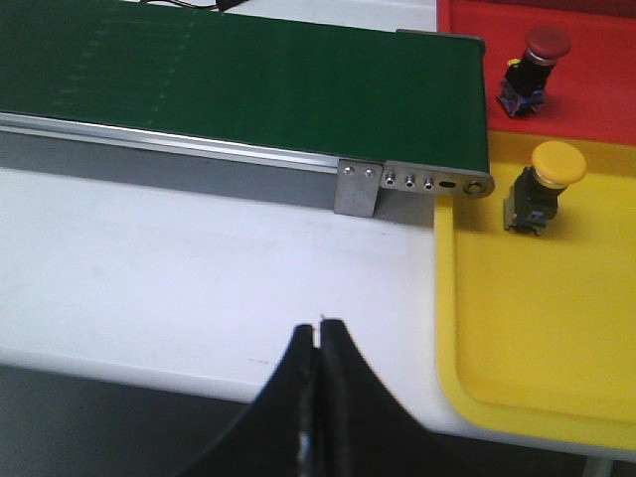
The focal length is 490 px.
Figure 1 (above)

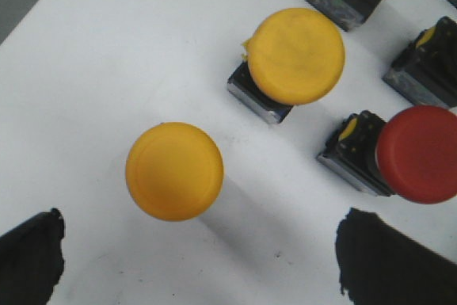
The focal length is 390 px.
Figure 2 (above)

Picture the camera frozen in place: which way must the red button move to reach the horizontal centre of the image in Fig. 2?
Left.

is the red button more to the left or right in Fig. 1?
Right.

